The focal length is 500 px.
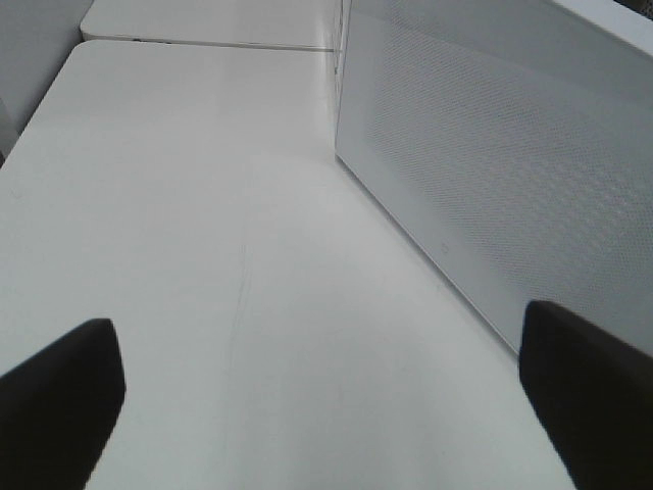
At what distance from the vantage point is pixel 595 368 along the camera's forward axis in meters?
0.09

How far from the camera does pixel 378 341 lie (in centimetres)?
40.1

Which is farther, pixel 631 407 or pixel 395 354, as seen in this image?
pixel 395 354

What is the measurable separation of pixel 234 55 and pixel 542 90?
0.49m

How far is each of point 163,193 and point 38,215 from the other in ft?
0.38

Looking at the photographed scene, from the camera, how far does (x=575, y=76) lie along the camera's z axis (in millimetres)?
276

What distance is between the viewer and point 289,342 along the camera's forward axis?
397mm

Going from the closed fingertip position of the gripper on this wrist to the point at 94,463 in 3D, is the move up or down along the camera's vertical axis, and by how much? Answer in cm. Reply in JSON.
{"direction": "down", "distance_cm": 2.0}

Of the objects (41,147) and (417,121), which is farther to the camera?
(41,147)

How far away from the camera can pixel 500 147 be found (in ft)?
1.12

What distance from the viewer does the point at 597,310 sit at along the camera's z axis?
1.034 feet

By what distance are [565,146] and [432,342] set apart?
18.4 centimetres

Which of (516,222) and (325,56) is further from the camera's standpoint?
(325,56)

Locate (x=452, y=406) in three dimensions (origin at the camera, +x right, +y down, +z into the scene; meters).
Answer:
(0.093, 0.133, 0.367)

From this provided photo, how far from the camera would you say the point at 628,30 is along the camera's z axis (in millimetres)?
254

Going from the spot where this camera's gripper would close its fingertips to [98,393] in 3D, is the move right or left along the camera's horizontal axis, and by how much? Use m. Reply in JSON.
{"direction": "left", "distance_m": 0.048}

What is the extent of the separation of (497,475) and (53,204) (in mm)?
446

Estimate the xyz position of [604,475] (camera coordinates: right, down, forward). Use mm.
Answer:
(51, 46, 92)

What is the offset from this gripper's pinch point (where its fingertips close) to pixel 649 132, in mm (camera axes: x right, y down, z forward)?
(160, -76, 130)

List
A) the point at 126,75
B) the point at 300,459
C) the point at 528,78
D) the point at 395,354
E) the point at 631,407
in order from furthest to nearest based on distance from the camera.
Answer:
the point at 126,75
the point at 395,354
the point at 300,459
the point at 528,78
the point at 631,407

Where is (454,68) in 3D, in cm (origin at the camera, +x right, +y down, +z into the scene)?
(9.1, -10.7, 35.3)

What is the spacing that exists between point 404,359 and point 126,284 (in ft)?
0.79

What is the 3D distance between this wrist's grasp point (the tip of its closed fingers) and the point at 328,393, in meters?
0.27

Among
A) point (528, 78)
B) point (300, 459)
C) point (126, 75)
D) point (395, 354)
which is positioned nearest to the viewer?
point (528, 78)

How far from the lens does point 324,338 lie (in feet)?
1.32

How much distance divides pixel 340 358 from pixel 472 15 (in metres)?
0.26

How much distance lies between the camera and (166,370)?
1.238 ft
